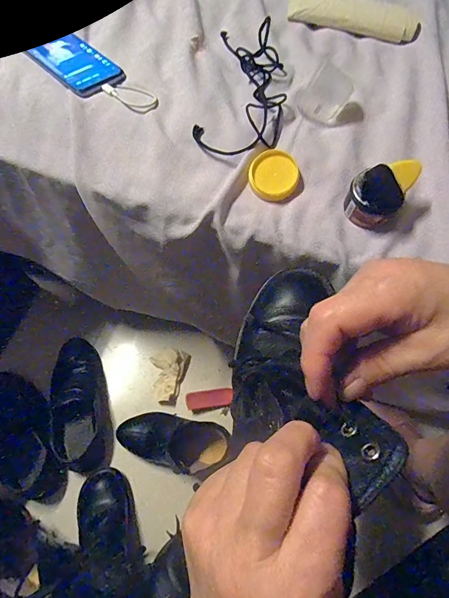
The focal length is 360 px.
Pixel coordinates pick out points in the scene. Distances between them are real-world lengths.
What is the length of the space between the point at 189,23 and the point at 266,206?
12.14 inches

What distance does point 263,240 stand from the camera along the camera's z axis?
408 mm

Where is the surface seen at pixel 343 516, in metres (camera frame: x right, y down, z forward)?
(0.047, 0.086, 0.141)

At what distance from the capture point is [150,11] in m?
0.525

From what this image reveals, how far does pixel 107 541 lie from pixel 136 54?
0.790 m

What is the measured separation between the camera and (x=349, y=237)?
39.3 centimetres

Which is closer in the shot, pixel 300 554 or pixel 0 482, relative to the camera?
pixel 300 554

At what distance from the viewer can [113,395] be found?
0.784 m

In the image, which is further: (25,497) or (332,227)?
(25,497)

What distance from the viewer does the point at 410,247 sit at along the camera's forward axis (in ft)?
1.267

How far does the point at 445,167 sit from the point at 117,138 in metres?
0.380

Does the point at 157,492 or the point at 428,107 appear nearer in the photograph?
the point at 428,107

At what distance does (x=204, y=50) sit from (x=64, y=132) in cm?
22.1

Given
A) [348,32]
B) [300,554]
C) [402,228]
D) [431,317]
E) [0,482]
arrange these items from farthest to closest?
[0,482], [348,32], [402,228], [431,317], [300,554]

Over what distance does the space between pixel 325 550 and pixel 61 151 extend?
0.468 meters

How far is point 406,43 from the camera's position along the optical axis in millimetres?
501

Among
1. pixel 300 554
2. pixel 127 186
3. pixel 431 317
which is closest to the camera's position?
pixel 300 554

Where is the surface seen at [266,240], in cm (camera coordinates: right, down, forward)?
(4.7, -6.6, 40.7)

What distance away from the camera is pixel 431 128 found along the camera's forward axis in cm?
42.5

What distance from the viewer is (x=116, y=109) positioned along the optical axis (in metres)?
0.438

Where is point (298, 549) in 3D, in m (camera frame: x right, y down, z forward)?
(0.028, 0.095, 0.136)

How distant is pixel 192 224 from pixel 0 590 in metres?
0.642

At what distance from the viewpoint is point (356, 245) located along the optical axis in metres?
0.390
